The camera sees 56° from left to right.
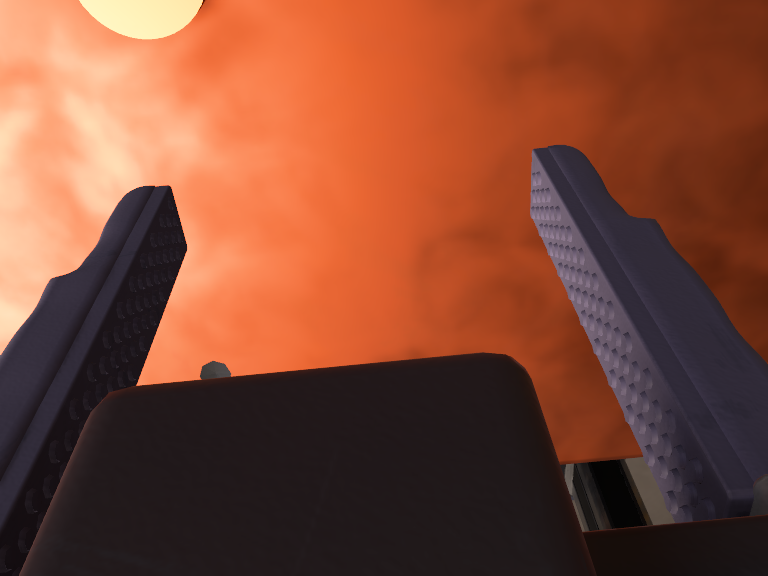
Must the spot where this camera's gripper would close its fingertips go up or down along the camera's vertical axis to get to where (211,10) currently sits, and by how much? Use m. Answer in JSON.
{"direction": "up", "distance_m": 0.107}

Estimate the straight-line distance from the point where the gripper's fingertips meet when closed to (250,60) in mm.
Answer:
206

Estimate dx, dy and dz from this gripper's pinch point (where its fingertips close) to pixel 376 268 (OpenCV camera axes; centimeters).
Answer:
(0.2, 0.9, 24.3)

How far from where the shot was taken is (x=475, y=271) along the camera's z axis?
0.41 m

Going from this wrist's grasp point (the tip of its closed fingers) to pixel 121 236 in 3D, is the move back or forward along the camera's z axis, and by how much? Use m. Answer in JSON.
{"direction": "back", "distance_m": 0.025}

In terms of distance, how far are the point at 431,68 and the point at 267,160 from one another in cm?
9.5

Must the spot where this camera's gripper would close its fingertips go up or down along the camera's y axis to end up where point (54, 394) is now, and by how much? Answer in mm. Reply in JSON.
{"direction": "down", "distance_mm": 36}

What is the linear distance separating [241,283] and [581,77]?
0.697 feet

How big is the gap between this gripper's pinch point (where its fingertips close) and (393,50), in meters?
0.20

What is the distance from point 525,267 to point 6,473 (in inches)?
13.78

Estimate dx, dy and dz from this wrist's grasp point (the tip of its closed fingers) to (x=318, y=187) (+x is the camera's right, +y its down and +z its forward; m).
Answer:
(-0.028, -0.033, 0.215)

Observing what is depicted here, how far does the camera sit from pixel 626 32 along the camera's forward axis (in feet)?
1.13

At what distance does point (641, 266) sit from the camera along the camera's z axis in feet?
0.38

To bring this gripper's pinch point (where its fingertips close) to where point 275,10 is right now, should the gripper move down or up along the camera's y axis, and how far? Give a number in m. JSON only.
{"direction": "up", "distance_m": 0.107}

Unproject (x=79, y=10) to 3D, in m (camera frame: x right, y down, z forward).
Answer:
(-0.139, -0.126, 0.330)

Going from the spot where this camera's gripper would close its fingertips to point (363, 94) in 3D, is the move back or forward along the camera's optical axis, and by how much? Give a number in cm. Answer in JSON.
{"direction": "forward", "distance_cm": 18.9}

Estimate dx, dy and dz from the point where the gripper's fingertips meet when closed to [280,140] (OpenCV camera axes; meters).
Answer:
(-0.046, -0.054, 0.200)

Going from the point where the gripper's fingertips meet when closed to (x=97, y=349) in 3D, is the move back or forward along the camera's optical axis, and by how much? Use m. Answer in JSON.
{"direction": "back", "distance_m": 0.053}

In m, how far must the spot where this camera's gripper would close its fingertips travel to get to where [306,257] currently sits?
0.24

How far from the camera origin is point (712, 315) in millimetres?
104
